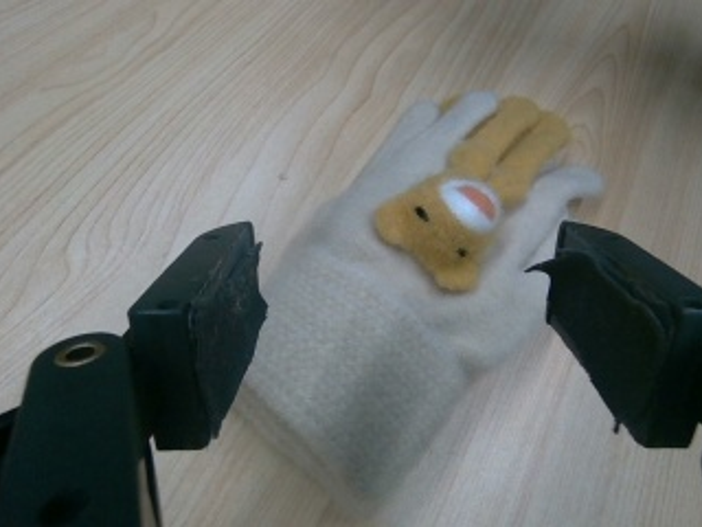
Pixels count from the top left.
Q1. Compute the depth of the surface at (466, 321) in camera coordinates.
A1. About 0.158 metres.

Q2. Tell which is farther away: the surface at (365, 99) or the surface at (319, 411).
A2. The surface at (365, 99) lies farther out.

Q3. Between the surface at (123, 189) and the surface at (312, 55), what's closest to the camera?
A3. The surface at (123, 189), it seems.

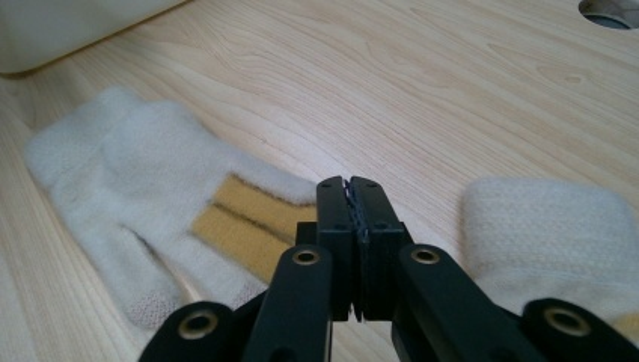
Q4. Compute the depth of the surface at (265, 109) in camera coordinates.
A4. About 0.228 metres.

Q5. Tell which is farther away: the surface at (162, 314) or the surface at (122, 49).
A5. The surface at (122, 49) lies farther out.

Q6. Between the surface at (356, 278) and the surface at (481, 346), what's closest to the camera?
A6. The surface at (481, 346), it seems.

